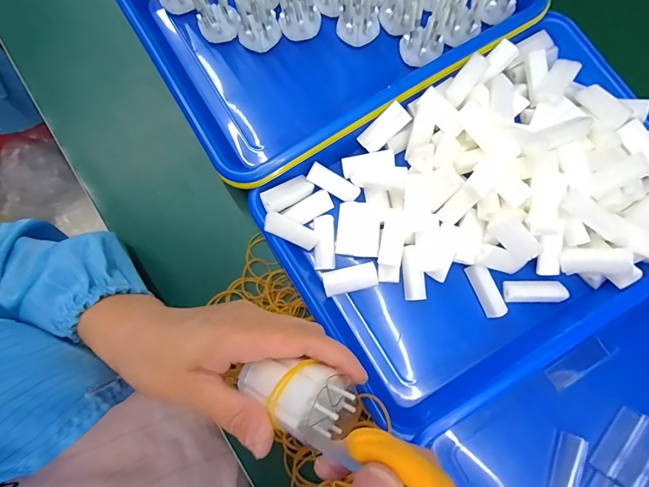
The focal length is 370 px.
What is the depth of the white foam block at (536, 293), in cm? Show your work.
Endpoints: (503, 291), (568, 291)
Real size ~ 5.5 cm
Size in pixels = 568 - 503 = 65 px
Depth = focal length * real size / size in pixels = 370 * 5.5 / 65 = 31.3 cm
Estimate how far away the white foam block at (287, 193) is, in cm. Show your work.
Endpoints: (263, 206), (313, 183)
Real size ~ 4.6 cm
Size in pixels = sqrt((313 - 263)**2 + (206 - 183)**2) = 55 px
Depth = focal length * real size / size in pixels = 370 * 4.6 / 55 = 30.9 cm
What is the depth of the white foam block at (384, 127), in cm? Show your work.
Endpoints: (364, 147), (404, 108)
Real size ~ 4.8 cm
Size in pixels = sqrt((404 - 364)**2 + (147 - 108)**2) = 56 px
Depth = focal length * real size / size in pixels = 370 * 4.8 / 56 = 31.7 cm
